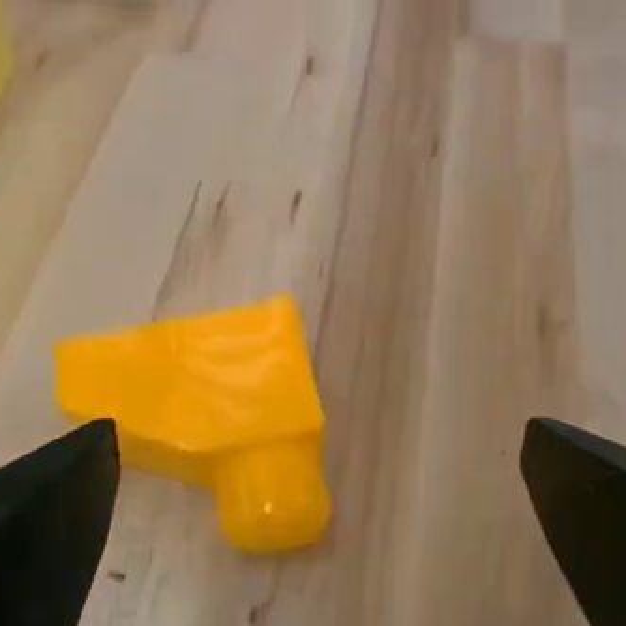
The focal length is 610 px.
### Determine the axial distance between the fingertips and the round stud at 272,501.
0.9 inches

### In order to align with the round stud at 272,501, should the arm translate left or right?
Left

